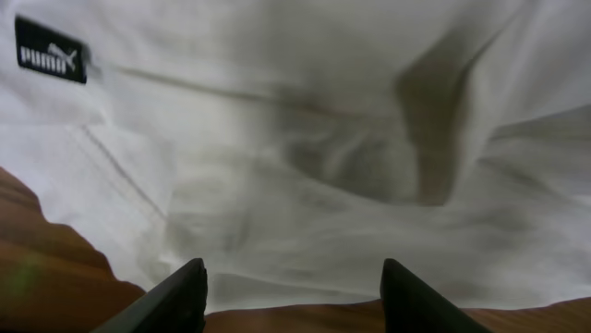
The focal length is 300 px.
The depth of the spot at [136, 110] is 0.095 m.
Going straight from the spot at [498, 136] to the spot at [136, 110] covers 0.132 m.
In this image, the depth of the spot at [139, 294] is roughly 0.174 m.
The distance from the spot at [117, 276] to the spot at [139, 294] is 0.023 m.
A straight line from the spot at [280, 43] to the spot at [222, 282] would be 0.128 m long.
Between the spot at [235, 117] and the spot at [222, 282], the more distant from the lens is the spot at [222, 282].
